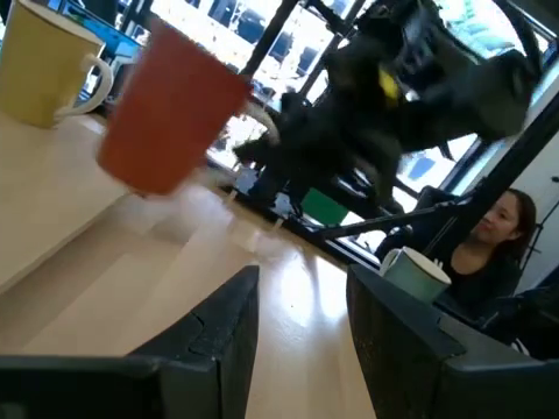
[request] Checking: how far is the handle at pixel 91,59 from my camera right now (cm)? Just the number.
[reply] 41.7
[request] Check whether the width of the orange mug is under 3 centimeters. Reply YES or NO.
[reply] NO
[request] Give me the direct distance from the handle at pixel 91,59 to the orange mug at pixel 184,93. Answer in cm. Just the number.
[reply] 20.9
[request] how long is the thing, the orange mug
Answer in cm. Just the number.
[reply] 12.1
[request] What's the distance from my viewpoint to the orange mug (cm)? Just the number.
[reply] 28.0
